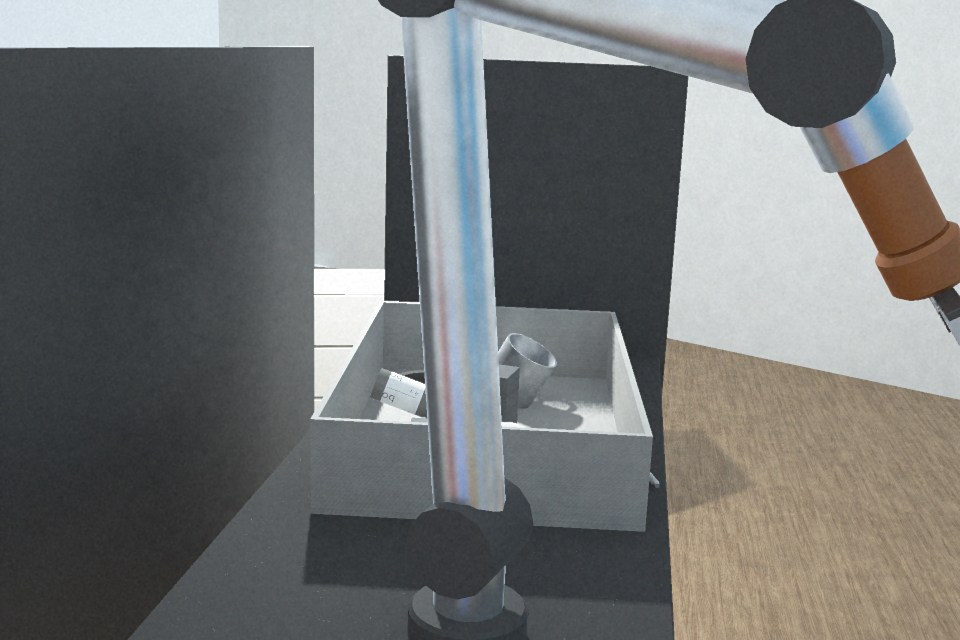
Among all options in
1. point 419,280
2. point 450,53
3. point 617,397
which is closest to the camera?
point 450,53

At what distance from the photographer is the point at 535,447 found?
4.172 feet

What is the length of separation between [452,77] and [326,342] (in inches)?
73.04

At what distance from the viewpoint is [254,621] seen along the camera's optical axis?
1.062 metres

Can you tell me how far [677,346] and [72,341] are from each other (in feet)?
12.818

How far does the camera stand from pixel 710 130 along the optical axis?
4688 millimetres

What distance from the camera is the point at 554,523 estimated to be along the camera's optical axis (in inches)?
50.95

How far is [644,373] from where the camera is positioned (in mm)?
1914

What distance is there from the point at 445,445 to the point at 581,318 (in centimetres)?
89.5

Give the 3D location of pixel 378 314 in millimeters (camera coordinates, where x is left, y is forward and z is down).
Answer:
(167, 1787, -9)

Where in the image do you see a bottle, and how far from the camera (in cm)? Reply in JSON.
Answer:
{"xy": [400, 393], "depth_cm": 146.0}

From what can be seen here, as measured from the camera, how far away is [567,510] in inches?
50.76

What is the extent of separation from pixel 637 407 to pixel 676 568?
5.101 ft

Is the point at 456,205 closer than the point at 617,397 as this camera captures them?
Yes

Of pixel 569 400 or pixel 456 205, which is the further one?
pixel 569 400

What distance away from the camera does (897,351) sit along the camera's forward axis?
4373 mm

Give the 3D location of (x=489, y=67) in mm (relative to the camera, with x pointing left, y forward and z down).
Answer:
(-17, 1929, -448)

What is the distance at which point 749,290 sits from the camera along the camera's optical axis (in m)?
4.711
